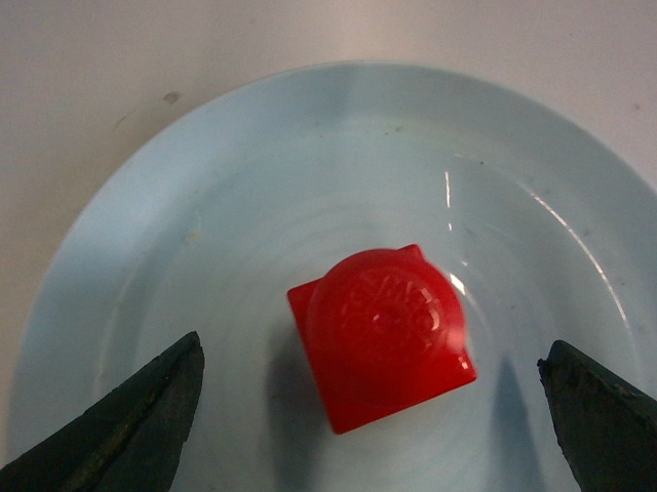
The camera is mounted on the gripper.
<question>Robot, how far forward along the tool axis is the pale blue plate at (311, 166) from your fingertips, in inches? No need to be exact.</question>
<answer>2 in</answer>
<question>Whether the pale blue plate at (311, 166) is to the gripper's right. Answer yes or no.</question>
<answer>no</answer>
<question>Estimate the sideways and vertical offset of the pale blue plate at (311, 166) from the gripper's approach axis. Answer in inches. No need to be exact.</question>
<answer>left 1 in and up 1 in</answer>
